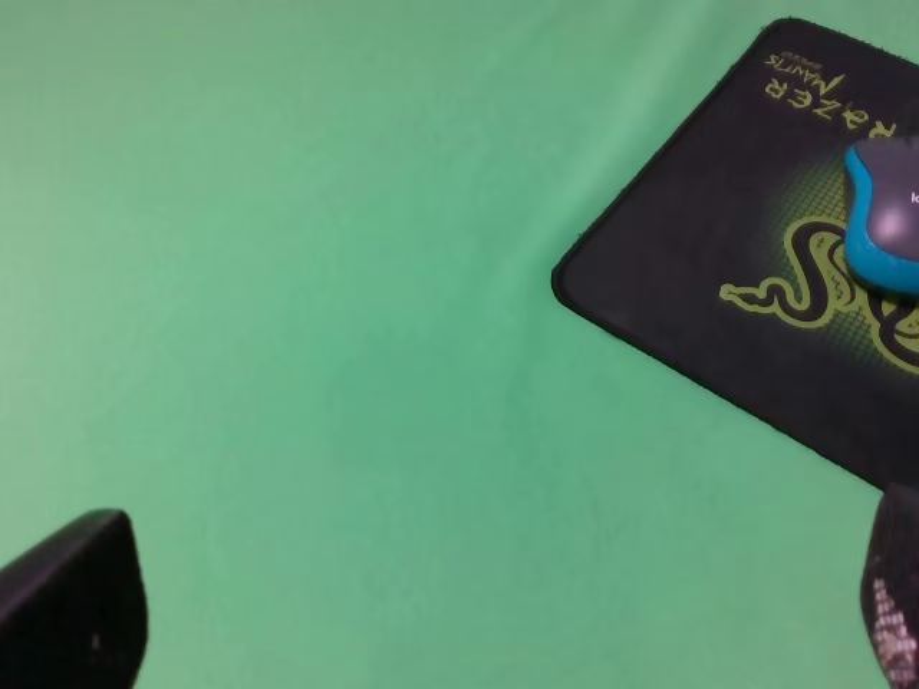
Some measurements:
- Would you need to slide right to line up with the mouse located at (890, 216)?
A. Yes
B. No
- A. Yes
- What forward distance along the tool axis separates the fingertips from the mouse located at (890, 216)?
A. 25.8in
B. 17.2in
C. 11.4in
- C. 11.4in
